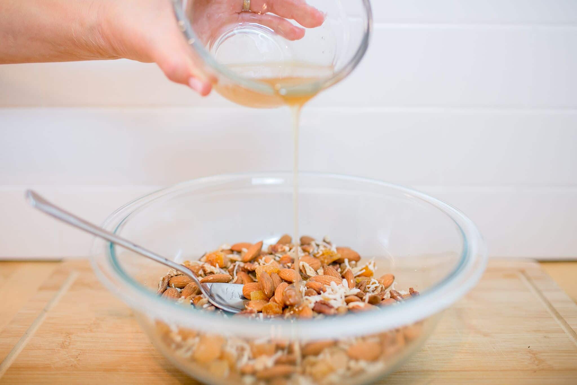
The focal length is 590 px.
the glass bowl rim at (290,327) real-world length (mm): 220
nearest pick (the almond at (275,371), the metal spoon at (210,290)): almond
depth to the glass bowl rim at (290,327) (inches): 13
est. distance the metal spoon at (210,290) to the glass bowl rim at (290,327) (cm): 14
